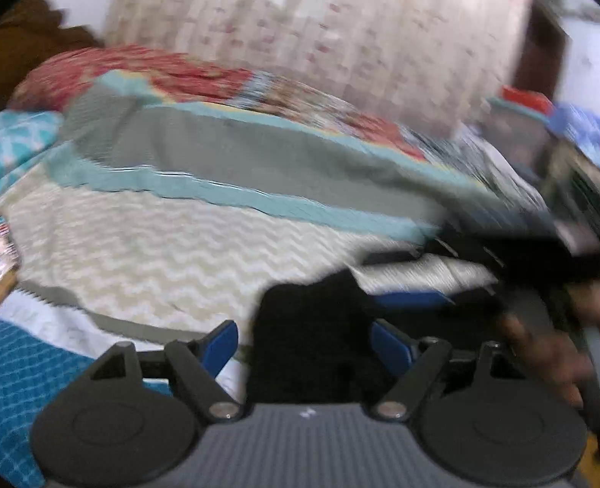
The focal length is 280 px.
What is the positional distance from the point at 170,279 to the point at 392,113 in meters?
1.331

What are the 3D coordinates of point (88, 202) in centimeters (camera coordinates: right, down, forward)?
(-34.4, -7.2, 36.6)

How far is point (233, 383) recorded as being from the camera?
19.3cm

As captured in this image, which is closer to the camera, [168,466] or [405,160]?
[168,466]

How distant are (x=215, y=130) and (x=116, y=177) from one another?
25.6 cm

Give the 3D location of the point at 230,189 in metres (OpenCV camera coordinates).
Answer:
(-0.125, -0.099, 0.494)

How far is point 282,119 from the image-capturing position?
67.4 cm

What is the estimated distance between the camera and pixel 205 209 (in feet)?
1.351

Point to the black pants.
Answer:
[301, 340]

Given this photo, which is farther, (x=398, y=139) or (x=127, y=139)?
(x=398, y=139)

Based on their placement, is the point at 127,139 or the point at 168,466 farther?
the point at 127,139

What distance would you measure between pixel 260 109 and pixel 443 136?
1.027m

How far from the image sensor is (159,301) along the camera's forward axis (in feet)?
0.801

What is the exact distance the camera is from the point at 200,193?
45.9cm

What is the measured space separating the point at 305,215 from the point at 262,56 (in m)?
0.928

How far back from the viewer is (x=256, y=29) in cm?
93.3

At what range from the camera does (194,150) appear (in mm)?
551

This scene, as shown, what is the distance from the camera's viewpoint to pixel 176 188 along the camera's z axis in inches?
17.80
